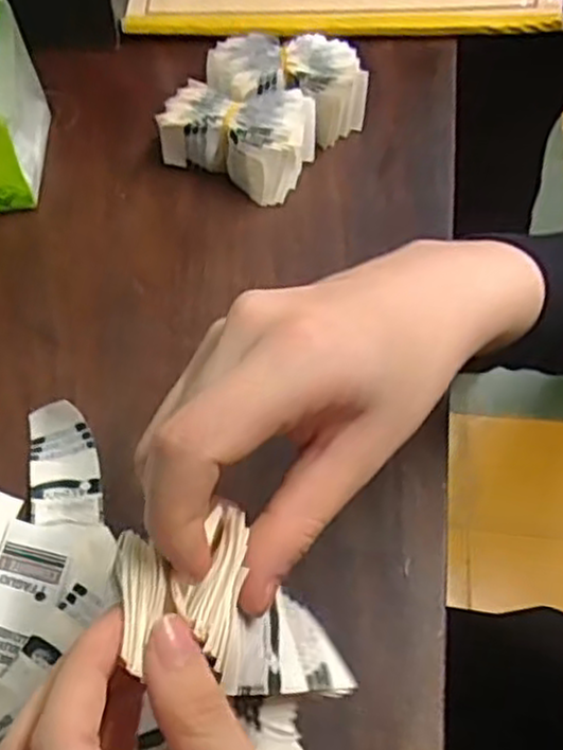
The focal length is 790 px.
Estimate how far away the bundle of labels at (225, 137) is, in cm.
48.3
